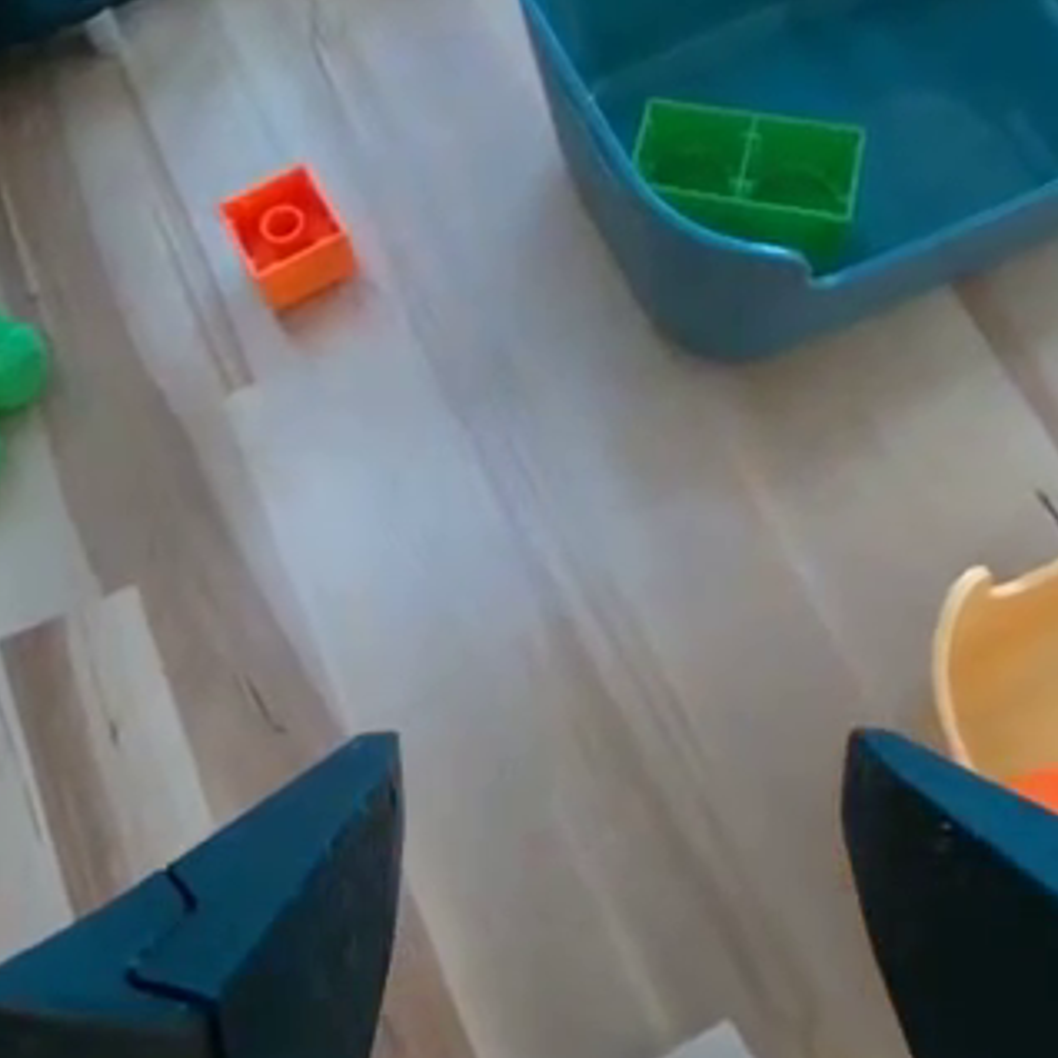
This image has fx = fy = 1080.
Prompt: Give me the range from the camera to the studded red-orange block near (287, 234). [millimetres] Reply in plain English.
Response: The studded red-orange block near (287, 234) has a depth from the camera of 339 millimetres.

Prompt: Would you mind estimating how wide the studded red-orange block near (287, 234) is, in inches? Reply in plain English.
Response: The estimated width of the studded red-orange block near (287, 234) is 1.2 inches.

